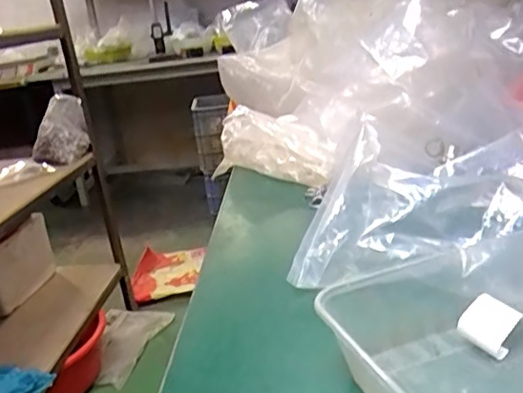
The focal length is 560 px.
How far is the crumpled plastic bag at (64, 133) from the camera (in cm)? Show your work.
Endpoints: (61, 93), (61, 165)
True size ≈ 22.0 cm
Size in the image = 165 − 93 = 72 px
Distance = focal length × true size / size in the image = 560 × 22.0 / 72 = 171.1 cm
